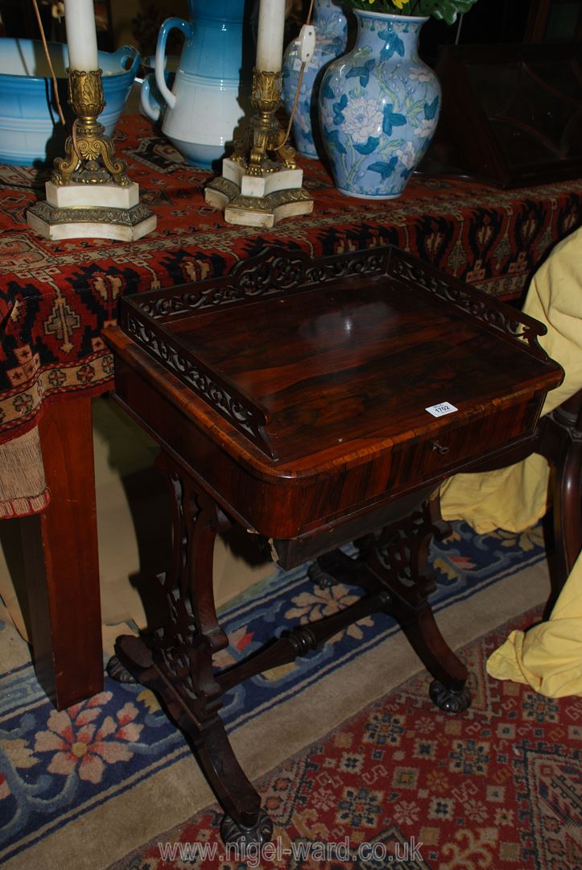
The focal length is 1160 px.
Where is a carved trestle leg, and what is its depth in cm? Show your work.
Location: (192, 655)
Opposite edges: (164, 457), (227, 839)
Size in the image = sqrt((227 - 164)**2 + (839 - 457)**2) = 387 px
Actual size ~ 53.5 cm
Depth = focal length * actual size / size in the image = 1160 * 53.5 / 387 = 160.4 cm
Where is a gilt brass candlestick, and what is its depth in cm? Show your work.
Location: (90, 178)
Opposite edges: (82, 71), (94, 238)
Size in the image = sqrt((94 - 82)**2 + (238 - 71)**2) = 167 px
Actual size ~ 21.1 cm
Depth = focal length * actual size / size in the image = 1160 * 21.1 / 167 = 146.6 cm
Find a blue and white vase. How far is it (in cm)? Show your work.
Location: (378, 107)
Opposite edges: (366, 197), (390, 14)
Size in the image = sqrt((390 - 366)**2 + (197 - 14)**2) = 185 px
Actual size ~ 25.8 cm
Depth = focal length * actual size / size in the image = 1160 * 25.8 / 185 = 161.8 cm
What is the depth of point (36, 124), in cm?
159.1
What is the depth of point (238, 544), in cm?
209.4
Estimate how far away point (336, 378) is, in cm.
139.9
